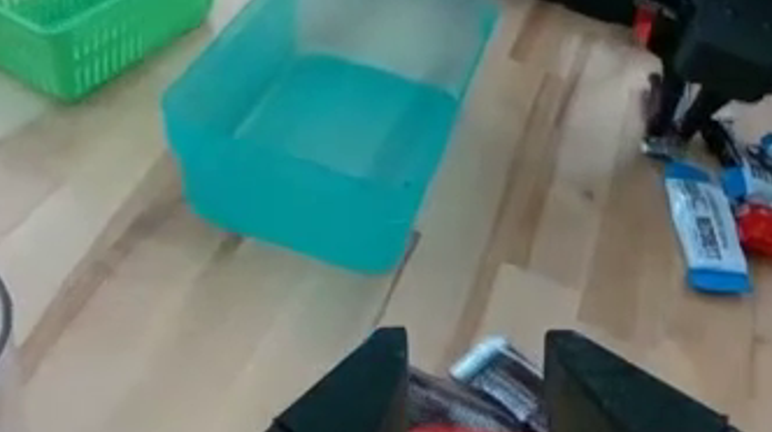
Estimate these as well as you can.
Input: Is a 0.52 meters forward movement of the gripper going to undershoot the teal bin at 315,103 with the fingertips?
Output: nope
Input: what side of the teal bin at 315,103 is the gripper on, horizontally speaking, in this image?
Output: right
